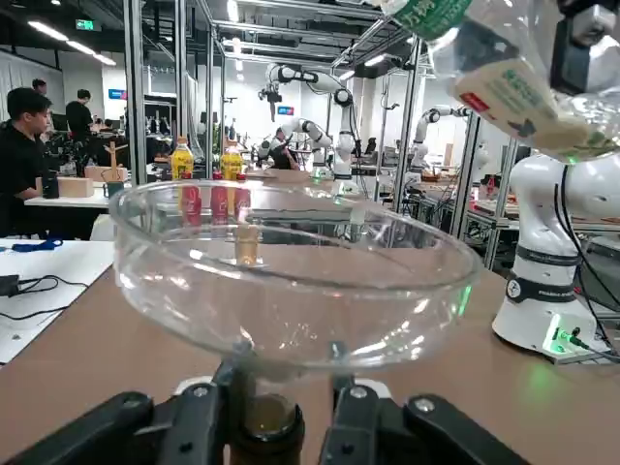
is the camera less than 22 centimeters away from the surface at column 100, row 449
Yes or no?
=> Yes.
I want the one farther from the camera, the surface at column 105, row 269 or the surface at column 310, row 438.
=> the surface at column 105, row 269
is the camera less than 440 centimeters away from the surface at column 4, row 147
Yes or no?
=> Yes.
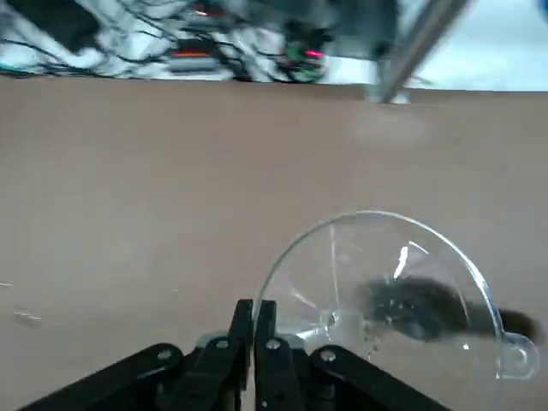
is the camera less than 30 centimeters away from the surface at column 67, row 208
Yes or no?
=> No.
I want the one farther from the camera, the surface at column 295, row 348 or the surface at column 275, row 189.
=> the surface at column 275, row 189
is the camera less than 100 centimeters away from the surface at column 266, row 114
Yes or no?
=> Yes.
